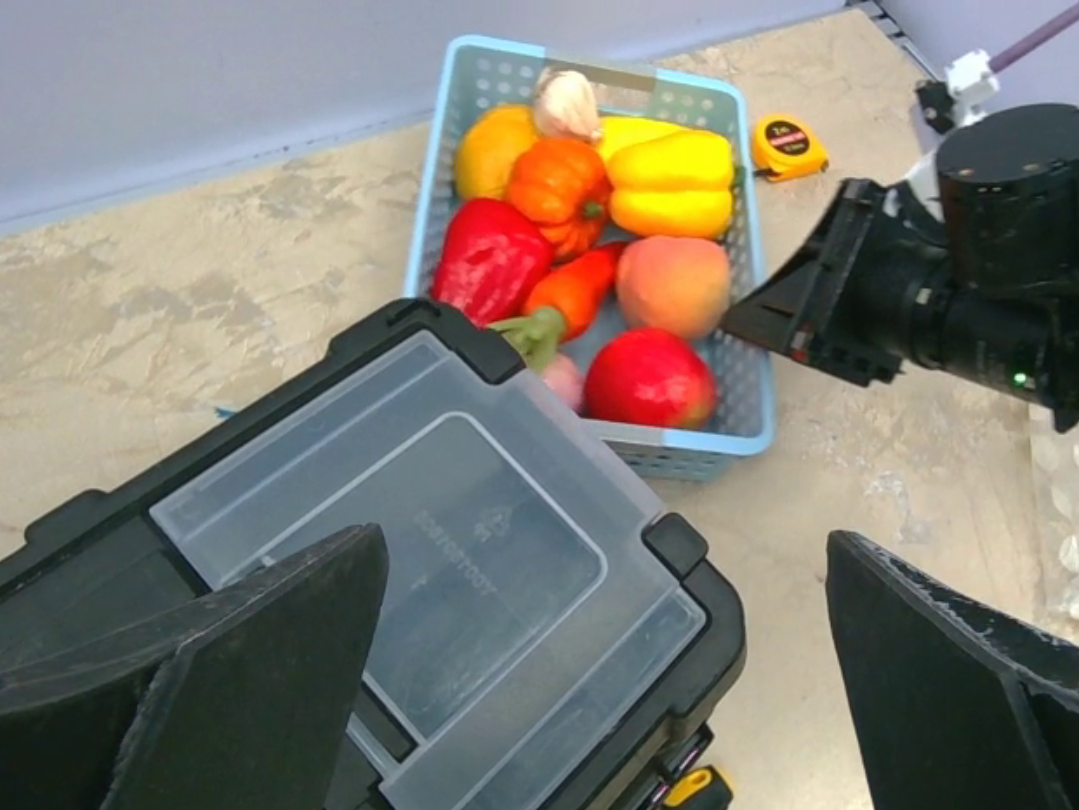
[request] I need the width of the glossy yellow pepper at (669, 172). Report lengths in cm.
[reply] 7.9
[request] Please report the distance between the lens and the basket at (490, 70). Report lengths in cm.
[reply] 51.4
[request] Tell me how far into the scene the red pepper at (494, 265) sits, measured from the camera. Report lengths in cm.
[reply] 44.8
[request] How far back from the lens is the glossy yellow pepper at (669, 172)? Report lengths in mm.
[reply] 487
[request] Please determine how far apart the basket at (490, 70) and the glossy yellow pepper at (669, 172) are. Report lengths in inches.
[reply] 5.8
